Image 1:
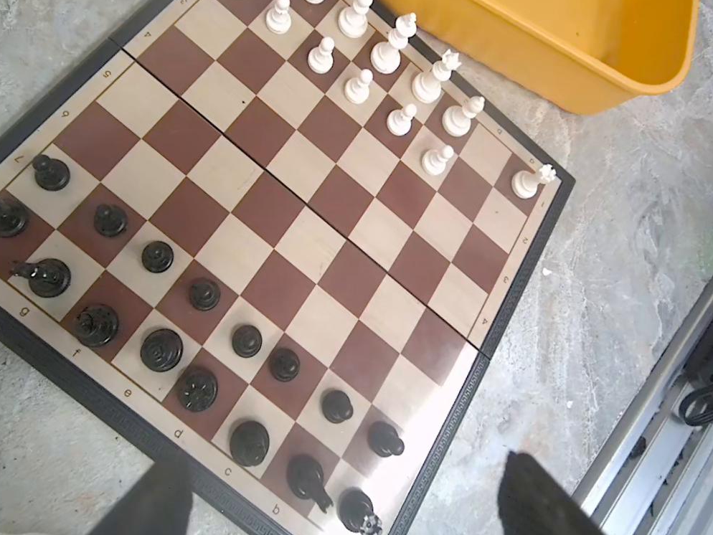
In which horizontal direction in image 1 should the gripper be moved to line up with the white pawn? right
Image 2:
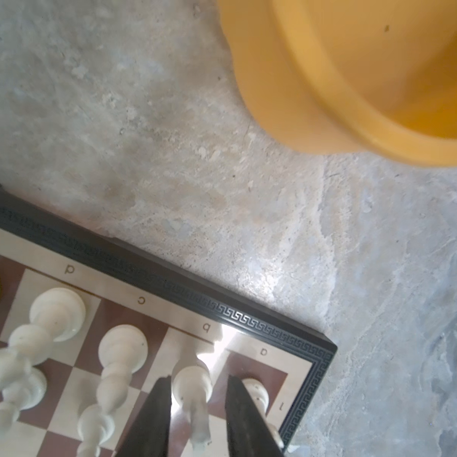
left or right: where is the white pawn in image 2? left
